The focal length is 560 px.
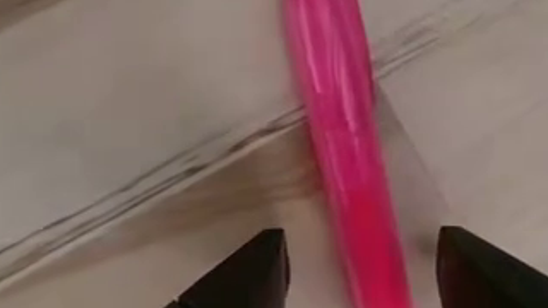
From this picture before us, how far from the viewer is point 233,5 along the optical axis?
0.107 metres

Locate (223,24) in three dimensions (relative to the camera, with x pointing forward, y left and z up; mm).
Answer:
(107, 9, 25)

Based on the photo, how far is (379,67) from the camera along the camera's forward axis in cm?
10.8

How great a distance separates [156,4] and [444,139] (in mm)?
61

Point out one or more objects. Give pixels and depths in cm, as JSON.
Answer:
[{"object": "pink marker", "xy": [346, 136], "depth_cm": 10.0}]

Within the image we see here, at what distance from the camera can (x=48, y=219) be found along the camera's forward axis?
4.07 inches

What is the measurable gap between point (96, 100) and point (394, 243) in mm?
61

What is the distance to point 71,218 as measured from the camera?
104mm

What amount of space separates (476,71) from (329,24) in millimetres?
32

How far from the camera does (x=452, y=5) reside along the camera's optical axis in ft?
0.358

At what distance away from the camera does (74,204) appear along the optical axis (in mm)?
104

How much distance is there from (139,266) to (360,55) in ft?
0.184

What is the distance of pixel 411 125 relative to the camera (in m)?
0.107

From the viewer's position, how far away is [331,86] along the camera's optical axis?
10.0 cm

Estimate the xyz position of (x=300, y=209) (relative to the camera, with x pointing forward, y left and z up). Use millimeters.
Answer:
(105, -5, -11)
